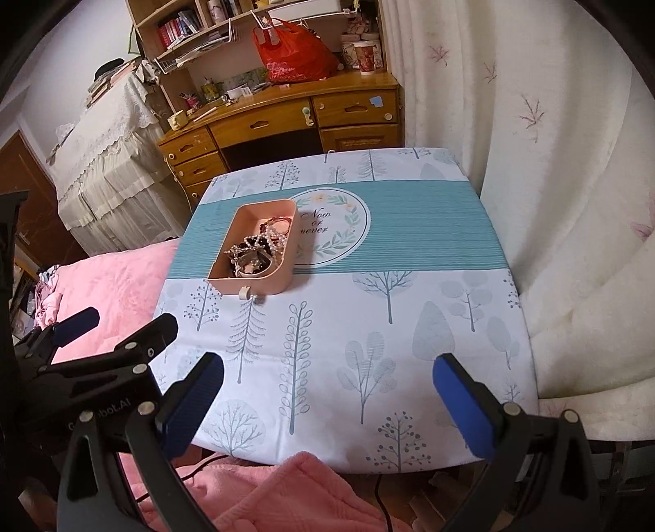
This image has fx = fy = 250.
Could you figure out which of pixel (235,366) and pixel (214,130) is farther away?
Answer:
Pixel (214,130)
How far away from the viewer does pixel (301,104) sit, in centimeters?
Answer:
82.3 cm
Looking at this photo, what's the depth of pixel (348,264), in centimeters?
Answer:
39.7 cm
